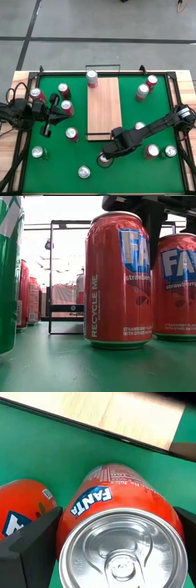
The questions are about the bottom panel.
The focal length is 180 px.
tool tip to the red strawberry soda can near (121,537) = 35 millimeters
